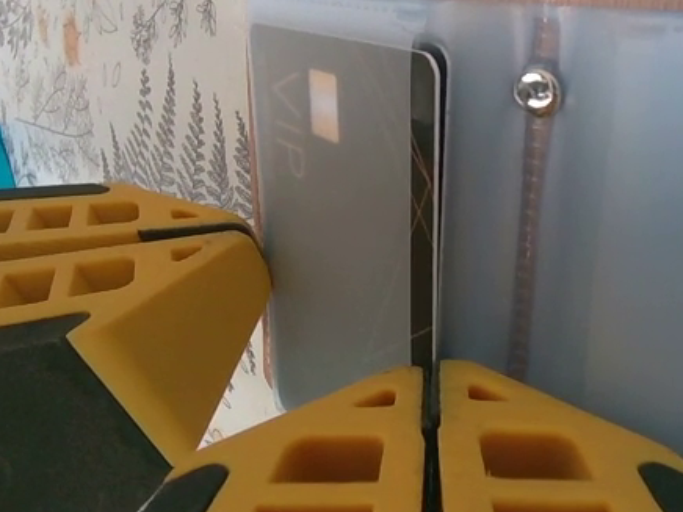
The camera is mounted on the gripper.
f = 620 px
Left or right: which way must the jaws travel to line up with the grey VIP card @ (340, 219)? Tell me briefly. Left!
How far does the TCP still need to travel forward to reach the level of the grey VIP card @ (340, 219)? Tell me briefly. Approximately 0.027 m.
